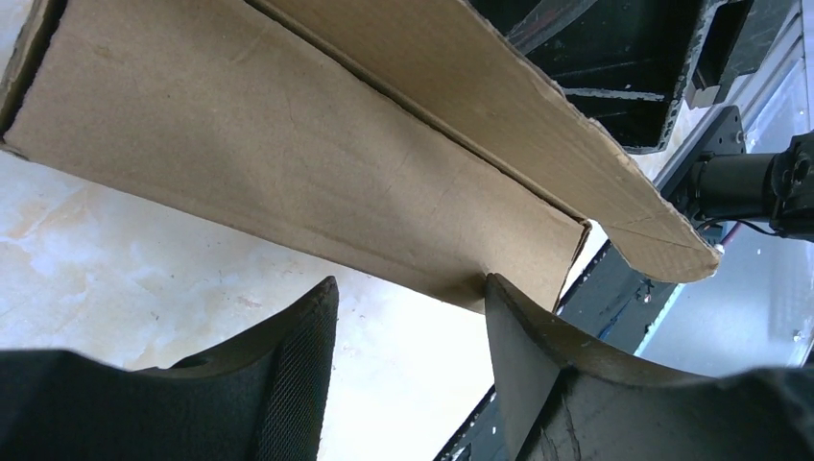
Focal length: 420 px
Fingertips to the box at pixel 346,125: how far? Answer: 63 mm
